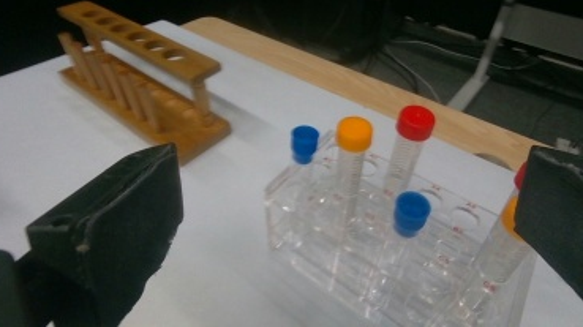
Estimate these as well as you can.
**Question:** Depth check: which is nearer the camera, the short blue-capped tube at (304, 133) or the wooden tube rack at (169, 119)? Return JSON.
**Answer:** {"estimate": "short blue-capped tube"}

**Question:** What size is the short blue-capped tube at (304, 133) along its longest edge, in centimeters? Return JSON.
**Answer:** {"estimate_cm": 2.2}

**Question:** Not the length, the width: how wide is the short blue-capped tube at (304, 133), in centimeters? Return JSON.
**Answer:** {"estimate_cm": 1.4}

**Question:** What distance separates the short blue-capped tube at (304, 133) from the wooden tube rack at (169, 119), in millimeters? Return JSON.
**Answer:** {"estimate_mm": 221}

